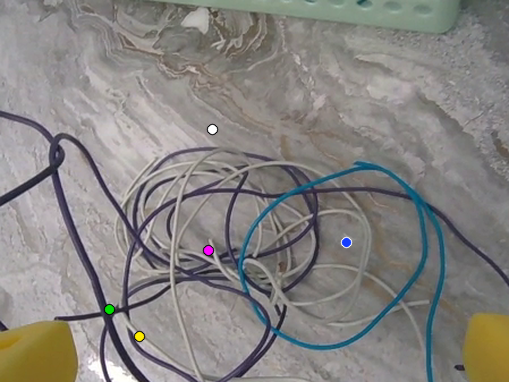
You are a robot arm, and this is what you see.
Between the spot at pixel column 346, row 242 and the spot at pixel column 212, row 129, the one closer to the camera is the spot at pixel column 346, row 242.
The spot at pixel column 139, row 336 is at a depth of 23 centimetres.
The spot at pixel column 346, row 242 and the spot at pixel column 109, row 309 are 13 centimetres apart.
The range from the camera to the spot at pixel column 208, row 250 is 24 centimetres.
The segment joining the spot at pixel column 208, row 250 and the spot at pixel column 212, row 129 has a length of 7 centimetres.
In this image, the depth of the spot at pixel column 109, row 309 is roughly 24 centimetres.
